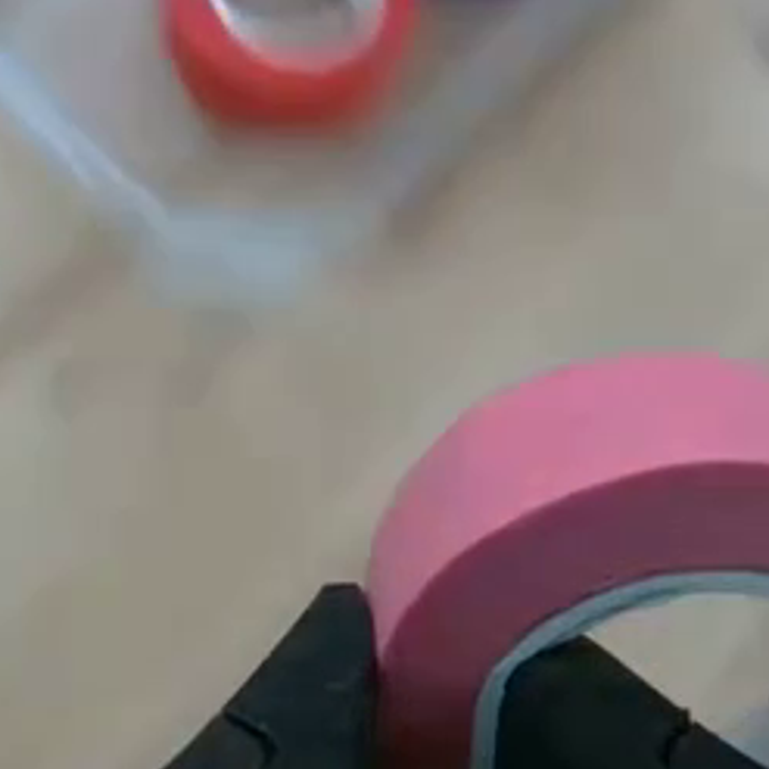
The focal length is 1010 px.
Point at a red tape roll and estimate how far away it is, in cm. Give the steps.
Location: (275, 85)
Edge pixels: (166, 18), (415, 18)
Apparent span = 415 - 166 = 249 px
Physical span ~ 5.9 cm
Depth = focal length * physical span / apparent span = 1010 * 5.9 / 249 = 23.9 cm
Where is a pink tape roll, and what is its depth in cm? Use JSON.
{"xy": [649, 481], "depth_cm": 8.4}
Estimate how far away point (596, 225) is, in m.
0.27
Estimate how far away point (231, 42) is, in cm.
23.4
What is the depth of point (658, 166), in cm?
27.6
